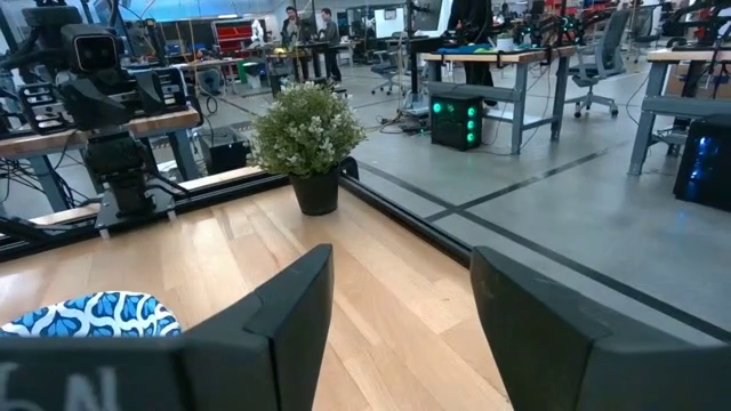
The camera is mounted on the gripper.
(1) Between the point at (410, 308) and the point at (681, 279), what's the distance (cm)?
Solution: Roughly 194.9 centimetres in a straight line.
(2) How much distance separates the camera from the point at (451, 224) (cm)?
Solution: The point at (451, 224) sits about 239.8 centimetres away.
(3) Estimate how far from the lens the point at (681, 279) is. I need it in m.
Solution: It's roughly 1.704 metres from the lens.
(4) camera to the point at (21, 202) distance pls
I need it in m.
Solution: I'd say 2.020 metres.
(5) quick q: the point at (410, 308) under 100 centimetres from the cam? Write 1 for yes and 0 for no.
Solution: 1
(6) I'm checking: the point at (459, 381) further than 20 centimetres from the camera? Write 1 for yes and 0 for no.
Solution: 1
